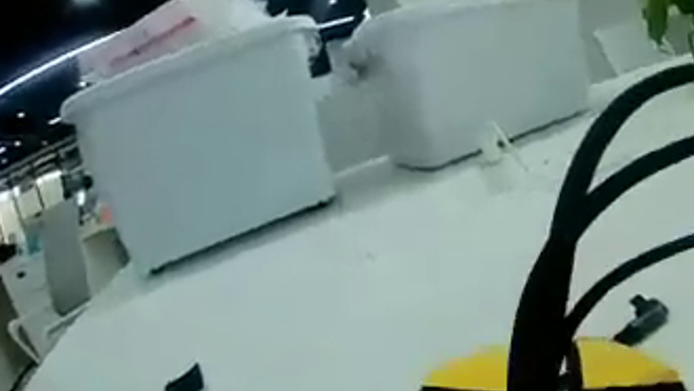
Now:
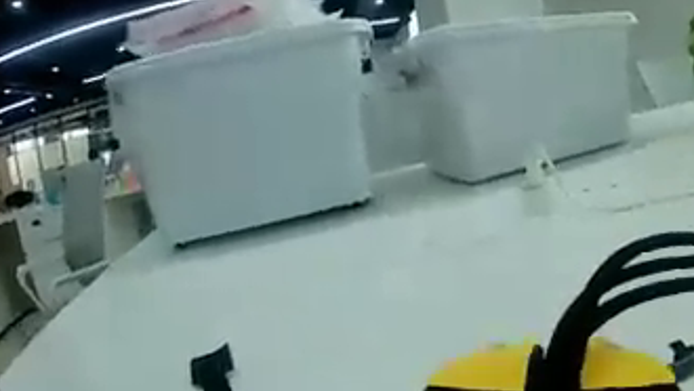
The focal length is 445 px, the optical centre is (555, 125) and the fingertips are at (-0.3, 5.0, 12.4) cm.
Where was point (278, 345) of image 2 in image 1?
[250, 363]
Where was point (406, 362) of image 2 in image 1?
[376, 368]
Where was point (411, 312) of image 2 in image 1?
[372, 308]
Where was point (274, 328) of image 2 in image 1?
[245, 346]
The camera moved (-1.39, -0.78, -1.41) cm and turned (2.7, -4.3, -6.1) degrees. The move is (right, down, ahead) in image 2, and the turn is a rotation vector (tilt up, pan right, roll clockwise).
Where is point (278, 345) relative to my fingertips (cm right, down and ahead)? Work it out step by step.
In image 1: (250, 363)
Lens distortion: too large to triangulate
Depth by eye ≈ 23.3 cm
Right of the camera ≈ -18.9 cm
Down from the camera ≈ 15.0 cm
Offset = (right, down, depth) − fingertips = (-18.9, 15.0, 23.3) − (-0.3, 5.0, 12.4) = (-18.6, 10.0, 10.9) cm
Would closing now pinch that exact spot? no
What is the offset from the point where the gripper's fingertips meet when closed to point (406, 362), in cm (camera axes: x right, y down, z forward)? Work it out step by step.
In image 1: (376, 368)
Lens distortion: too large to triangulate
Depth by eye ≈ 21.9 cm
Right of the camera ≈ -8.5 cm
Down from the camera ≈ 13.6 cm
Offset = (right, down, depth) − fingertips = (-8.5, 13.6, 21.9) − (-0.3, 5.0, 12.4) = (-8.2, 8.6, 9.5) cm
Would closing now pinch that exact spot? no
